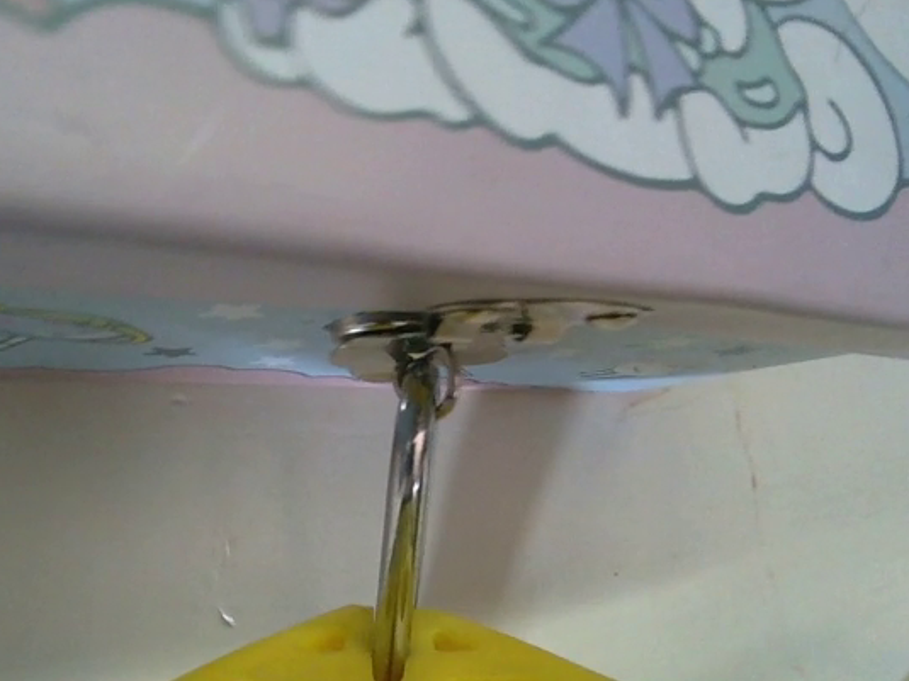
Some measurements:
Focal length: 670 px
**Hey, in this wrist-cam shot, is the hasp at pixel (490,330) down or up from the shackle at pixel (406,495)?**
Up

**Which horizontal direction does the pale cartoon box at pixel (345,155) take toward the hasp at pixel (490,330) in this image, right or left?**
Right

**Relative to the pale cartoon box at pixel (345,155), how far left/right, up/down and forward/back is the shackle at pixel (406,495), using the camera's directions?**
Right by 0.2 inches, then down by 1.1 inches, then forward by 1.5 inches

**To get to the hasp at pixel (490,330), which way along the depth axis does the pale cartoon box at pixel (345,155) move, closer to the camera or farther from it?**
Farther

